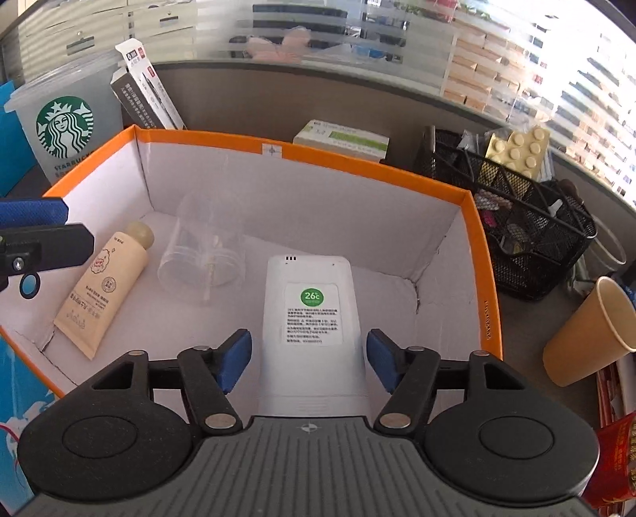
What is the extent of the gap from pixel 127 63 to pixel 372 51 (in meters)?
0.260

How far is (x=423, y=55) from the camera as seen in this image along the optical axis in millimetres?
228

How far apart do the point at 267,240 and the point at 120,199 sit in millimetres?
148

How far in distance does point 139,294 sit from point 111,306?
1.18 inches

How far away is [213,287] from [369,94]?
247 millimetres

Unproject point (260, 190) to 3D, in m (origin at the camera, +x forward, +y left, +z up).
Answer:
(0.227, 0.036, 0.058)

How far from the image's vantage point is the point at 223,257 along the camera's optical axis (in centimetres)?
21.8

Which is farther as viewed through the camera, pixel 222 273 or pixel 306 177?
pixel 222 273

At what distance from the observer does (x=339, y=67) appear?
0.267 meters

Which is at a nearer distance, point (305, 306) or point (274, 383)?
point (274, 383)

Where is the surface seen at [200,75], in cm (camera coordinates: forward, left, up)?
(30.6, 13.5, 24.0)

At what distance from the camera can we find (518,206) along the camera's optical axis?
198 mm

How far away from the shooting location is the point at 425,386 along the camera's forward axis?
2.71 inches

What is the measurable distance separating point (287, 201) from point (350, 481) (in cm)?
20.7

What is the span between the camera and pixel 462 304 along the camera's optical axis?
0.493 feet

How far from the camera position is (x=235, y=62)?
0.285m

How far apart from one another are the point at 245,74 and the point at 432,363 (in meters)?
0.348

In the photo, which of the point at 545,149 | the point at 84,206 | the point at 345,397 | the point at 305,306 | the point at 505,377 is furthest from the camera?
the point at 545,149

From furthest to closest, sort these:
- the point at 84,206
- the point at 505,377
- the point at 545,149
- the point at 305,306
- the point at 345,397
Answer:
the point at 545,149 > the point at 84,206 > the point at 305,306 > the point at 345,397 > the point at 505,377

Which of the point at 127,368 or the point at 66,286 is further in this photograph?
the point at 66,286

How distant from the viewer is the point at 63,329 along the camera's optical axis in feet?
0.571

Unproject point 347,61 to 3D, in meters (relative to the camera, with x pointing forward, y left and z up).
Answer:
(0.259, -0.043, 0.215)

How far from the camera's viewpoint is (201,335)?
205 mm
